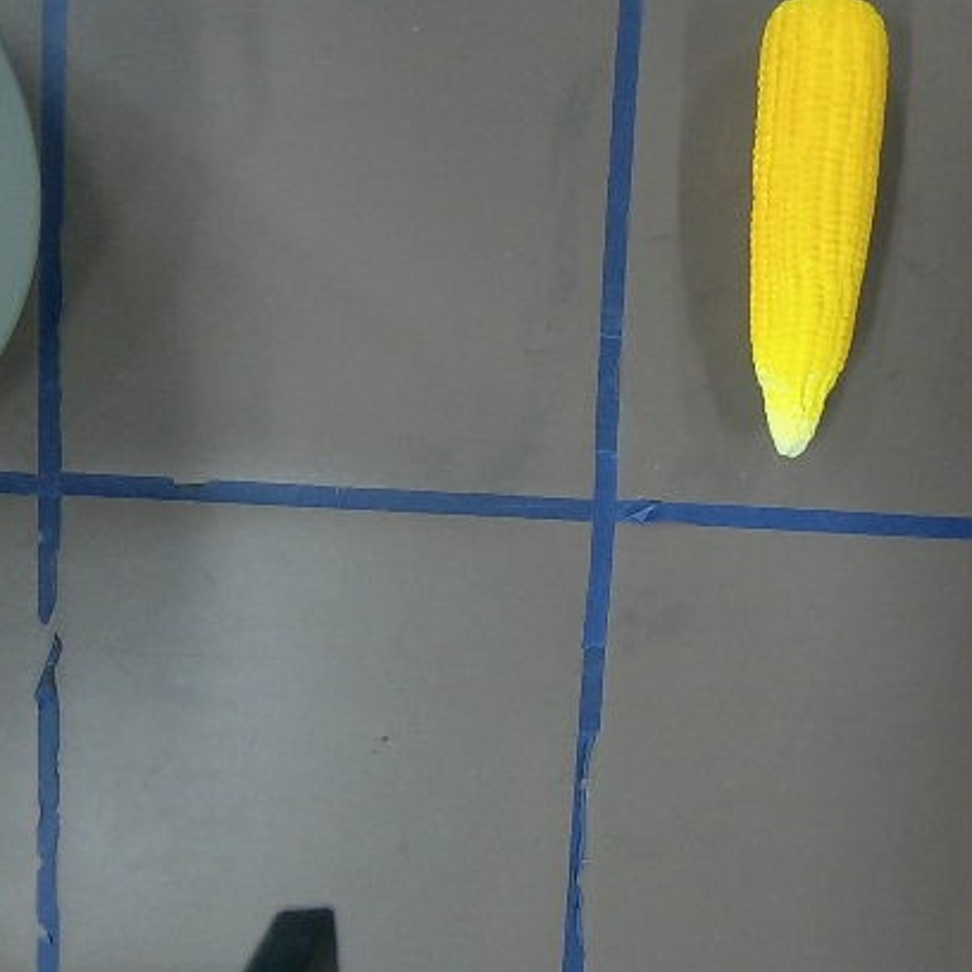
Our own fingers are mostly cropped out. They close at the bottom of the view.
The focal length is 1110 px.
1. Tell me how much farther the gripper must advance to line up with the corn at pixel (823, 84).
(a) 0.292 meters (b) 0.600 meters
a
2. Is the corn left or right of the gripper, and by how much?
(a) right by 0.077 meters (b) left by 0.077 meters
a
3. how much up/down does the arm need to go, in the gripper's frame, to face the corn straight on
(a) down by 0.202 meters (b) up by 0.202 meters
b
